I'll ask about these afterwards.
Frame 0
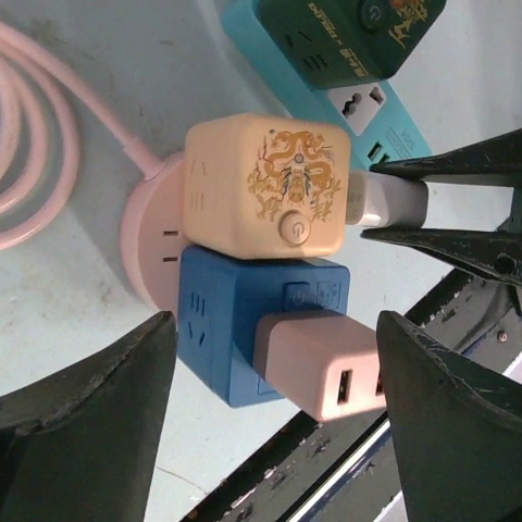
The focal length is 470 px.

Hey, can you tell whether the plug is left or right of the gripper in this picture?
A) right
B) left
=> A
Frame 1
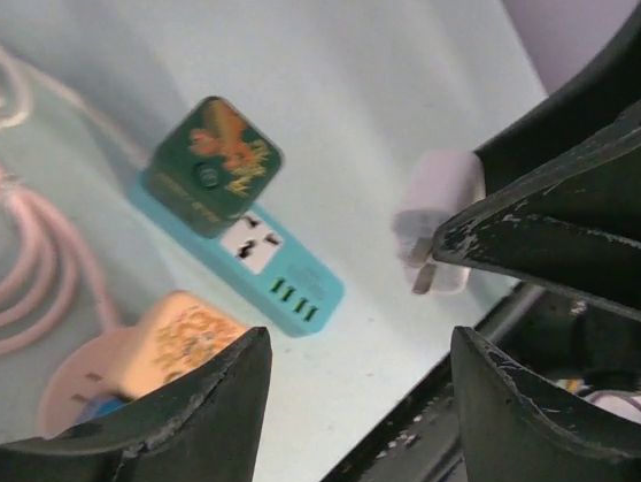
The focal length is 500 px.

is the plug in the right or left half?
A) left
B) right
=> B
